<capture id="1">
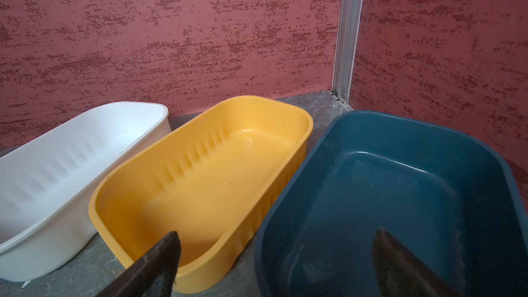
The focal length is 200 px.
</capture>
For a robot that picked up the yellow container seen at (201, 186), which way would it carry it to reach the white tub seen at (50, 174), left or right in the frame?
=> left
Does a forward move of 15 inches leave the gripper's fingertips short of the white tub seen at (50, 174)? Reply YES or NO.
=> NO
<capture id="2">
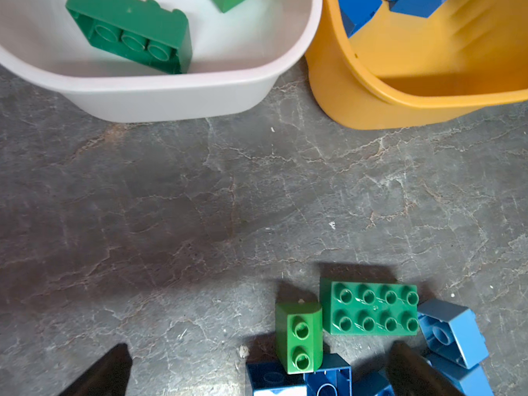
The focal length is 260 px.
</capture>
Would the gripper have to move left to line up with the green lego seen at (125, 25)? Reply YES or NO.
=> YES
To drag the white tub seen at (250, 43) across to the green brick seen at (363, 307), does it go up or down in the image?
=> down
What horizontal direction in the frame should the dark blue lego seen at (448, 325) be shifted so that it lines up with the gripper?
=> left
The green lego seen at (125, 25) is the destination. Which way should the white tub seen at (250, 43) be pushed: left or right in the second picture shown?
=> left
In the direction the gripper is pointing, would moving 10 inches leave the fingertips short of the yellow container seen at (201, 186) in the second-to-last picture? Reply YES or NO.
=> NO
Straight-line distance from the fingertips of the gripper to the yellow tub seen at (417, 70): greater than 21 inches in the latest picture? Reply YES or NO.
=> NO
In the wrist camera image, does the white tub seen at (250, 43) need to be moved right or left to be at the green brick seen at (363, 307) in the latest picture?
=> right
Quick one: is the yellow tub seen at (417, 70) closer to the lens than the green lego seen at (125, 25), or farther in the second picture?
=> farther
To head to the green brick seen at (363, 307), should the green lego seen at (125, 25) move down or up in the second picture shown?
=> down
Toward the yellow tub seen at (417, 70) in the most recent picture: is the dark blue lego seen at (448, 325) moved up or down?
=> up
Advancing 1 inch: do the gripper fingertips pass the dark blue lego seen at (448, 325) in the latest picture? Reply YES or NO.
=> NO
